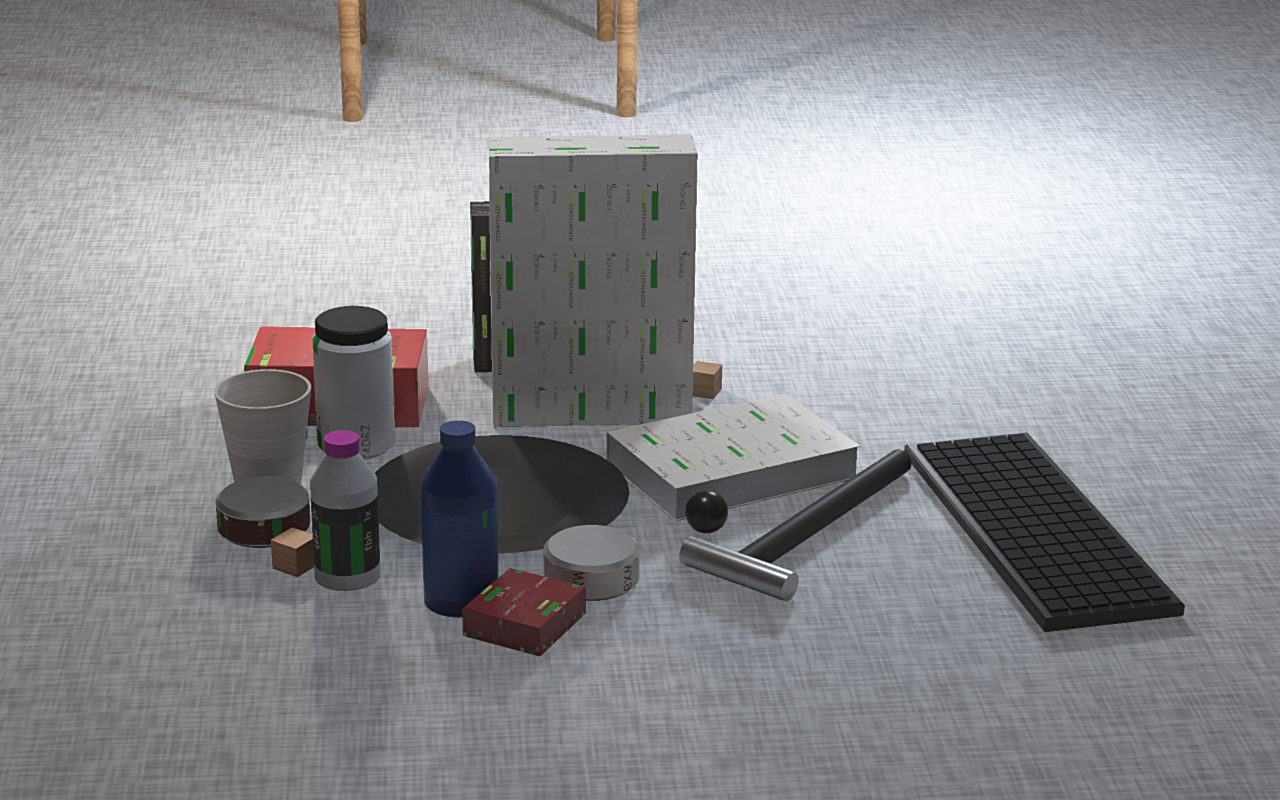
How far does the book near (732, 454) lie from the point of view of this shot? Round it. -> Approximately 8 feet.
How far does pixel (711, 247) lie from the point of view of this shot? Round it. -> Approximately 10 feet.
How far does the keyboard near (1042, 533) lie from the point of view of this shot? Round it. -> Approximately 7 feet.
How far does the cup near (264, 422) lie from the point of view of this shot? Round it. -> Approximately 7 feet.
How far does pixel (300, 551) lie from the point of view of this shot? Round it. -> Approximately 7 feet.
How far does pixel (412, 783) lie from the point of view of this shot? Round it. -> Approximately 6 feet.
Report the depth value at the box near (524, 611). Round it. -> Approximately 7 feet.
